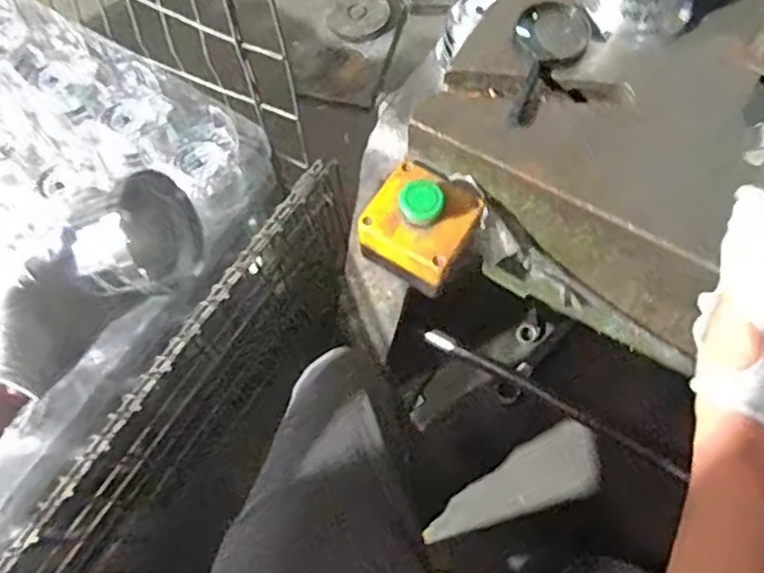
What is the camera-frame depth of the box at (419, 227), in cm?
52.3
